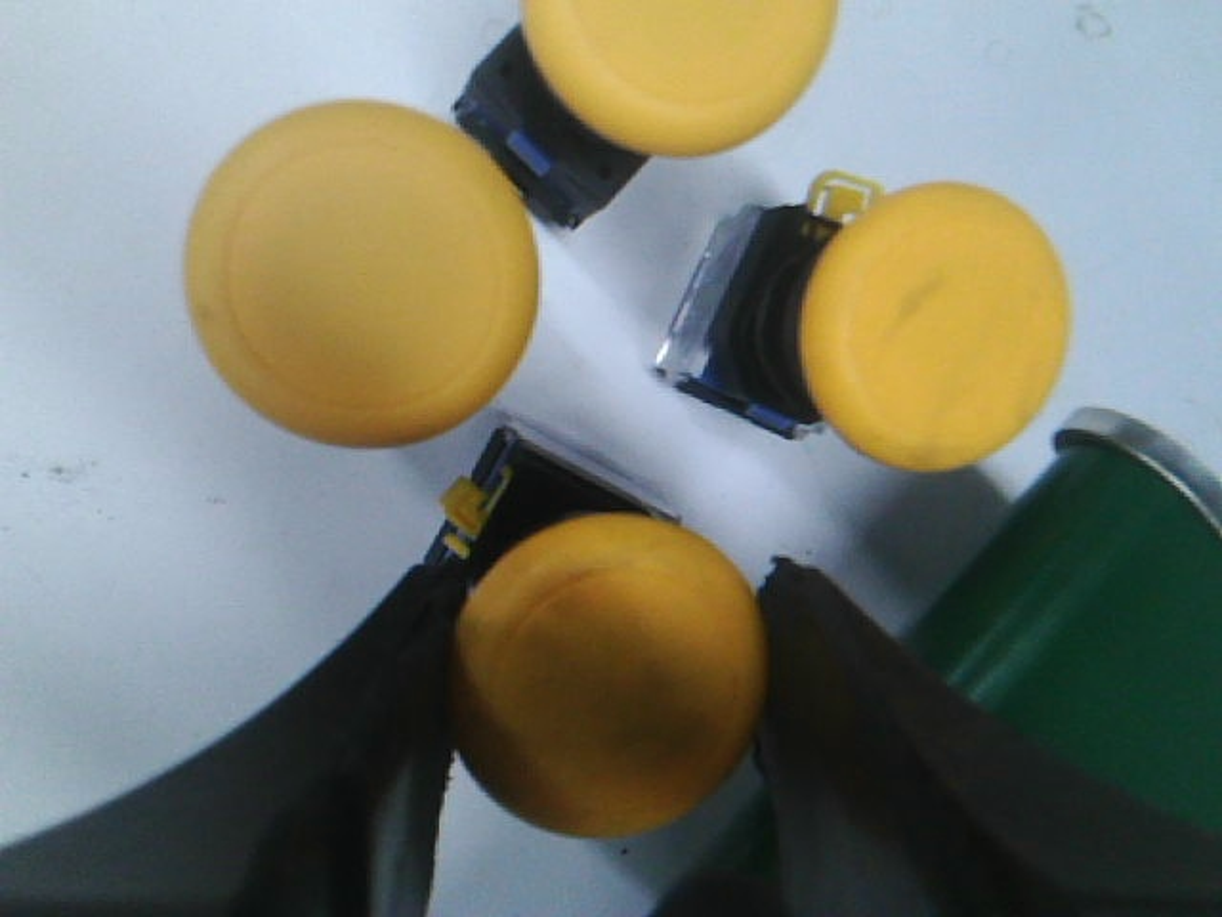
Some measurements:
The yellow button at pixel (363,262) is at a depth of 10.3 centimetres.
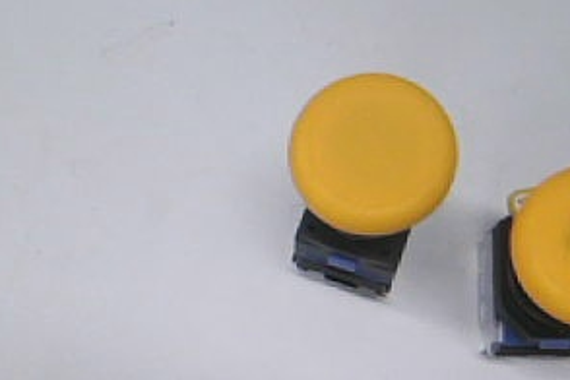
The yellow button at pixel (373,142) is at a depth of 21.5 centimetres.
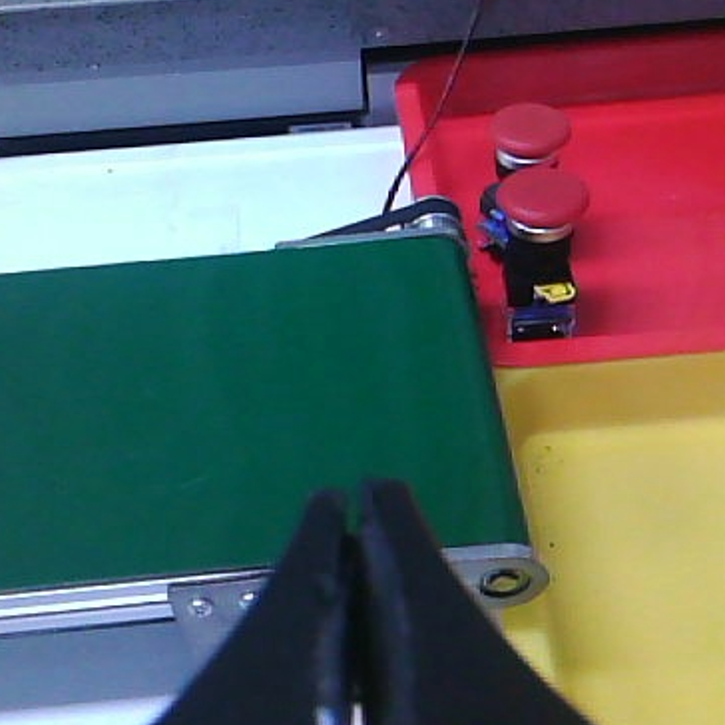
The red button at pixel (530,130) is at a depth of 44.4 centimetres.
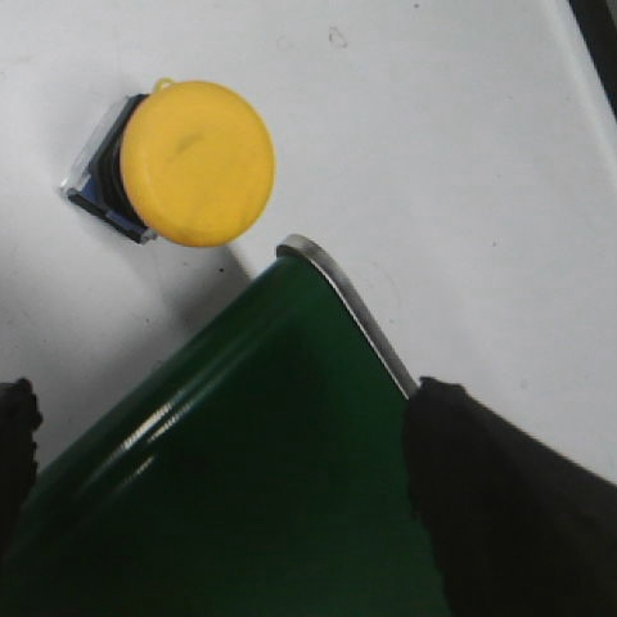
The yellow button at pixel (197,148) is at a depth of 14.6 centimetres.
